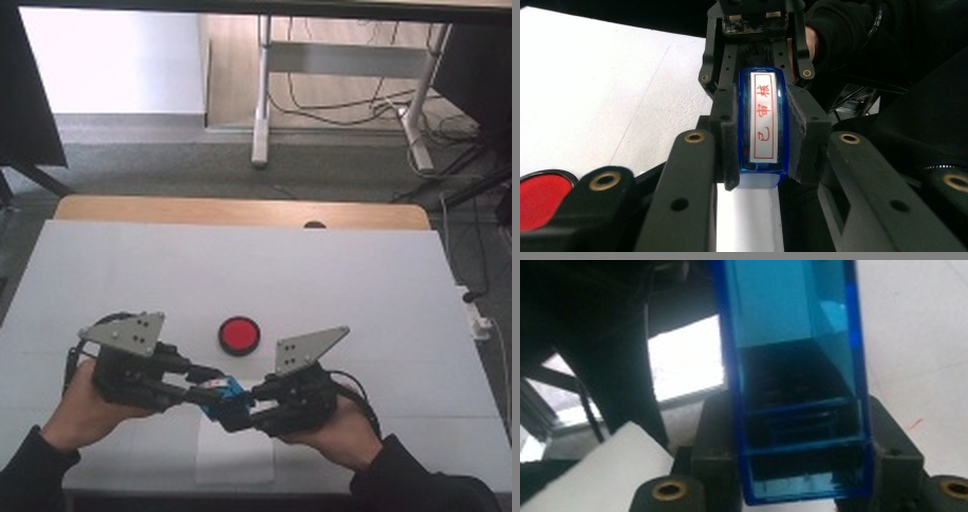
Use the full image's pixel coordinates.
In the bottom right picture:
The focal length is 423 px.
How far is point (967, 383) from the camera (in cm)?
25.4
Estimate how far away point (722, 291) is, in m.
0.080
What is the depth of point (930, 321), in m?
0.302
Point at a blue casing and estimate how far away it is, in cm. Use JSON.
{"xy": [790, 332], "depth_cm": 8.5}
